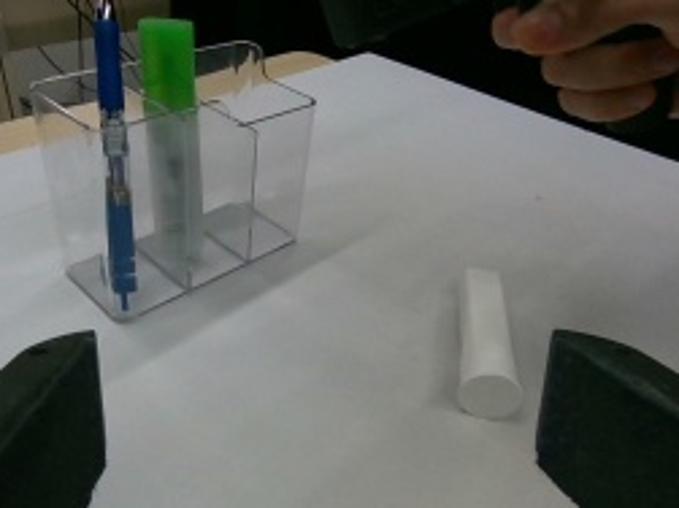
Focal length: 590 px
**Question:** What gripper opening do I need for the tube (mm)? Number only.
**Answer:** 22

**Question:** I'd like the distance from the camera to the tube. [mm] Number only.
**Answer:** 264

